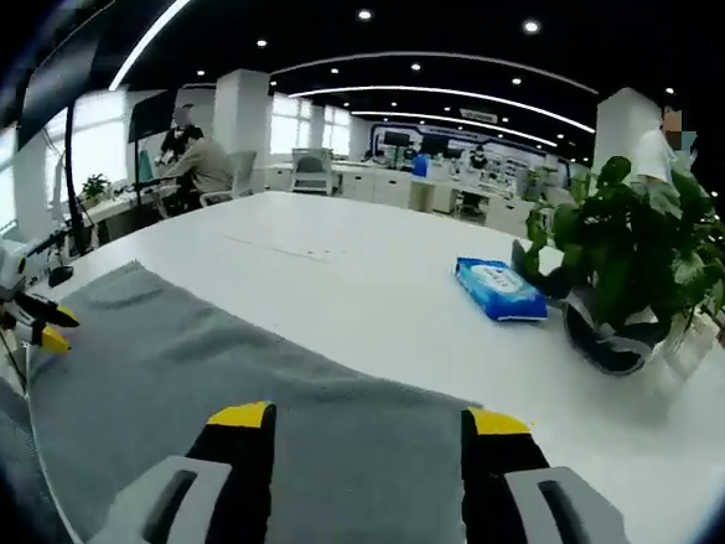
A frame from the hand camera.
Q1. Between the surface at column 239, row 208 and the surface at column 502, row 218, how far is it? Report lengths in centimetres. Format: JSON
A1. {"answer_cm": 229.5}

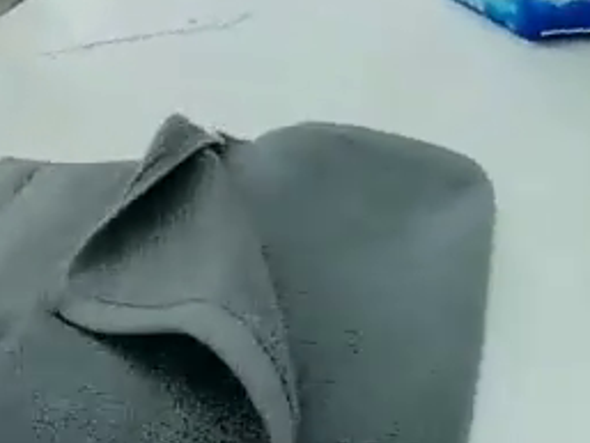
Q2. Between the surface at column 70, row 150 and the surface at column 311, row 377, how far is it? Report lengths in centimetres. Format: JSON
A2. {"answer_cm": 27.2}

